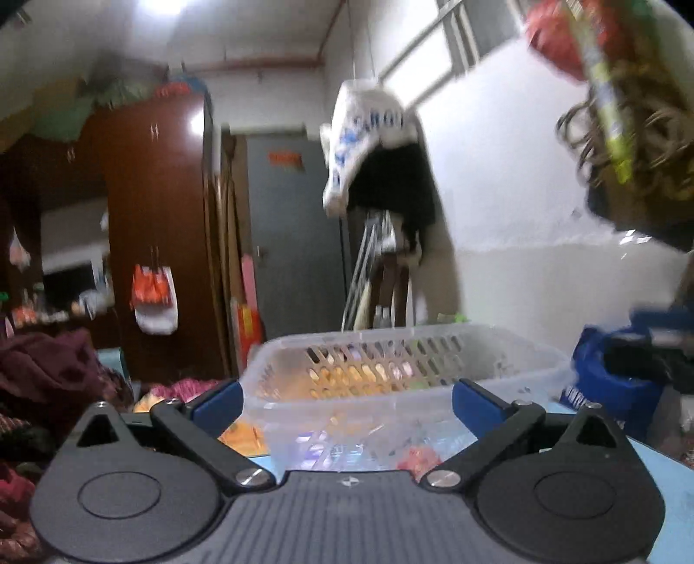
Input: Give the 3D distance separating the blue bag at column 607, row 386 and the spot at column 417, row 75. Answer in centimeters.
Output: Looks like 145.2 centimeters.
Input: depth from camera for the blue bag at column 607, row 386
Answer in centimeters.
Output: The blue bag at column 607, row 386 sits about 48.0 centimeters away.
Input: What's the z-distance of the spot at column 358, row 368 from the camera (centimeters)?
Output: The camera is 37.8 centimeters from the spot at column 358, row 368.
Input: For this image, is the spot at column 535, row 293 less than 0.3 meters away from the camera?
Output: no
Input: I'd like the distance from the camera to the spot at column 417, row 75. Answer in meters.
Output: 1.197 meters, roughly.
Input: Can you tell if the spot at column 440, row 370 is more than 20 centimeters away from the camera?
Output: yes
